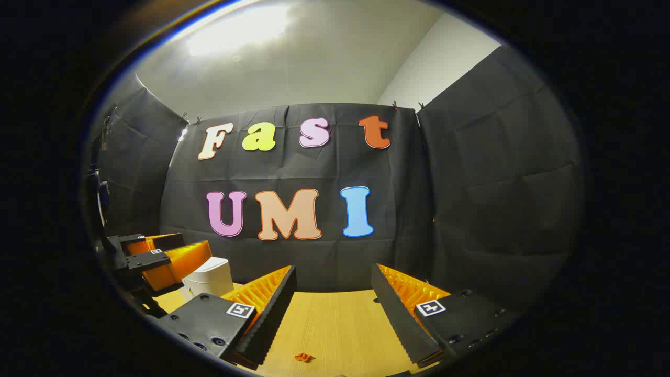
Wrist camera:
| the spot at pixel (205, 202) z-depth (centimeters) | 87.8 |
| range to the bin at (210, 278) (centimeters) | 36.2 |
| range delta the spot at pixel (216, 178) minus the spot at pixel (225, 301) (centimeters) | 84.6 |
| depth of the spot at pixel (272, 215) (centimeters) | 86.6 |
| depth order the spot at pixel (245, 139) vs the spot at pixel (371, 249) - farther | spot at pixel (245, 139) |
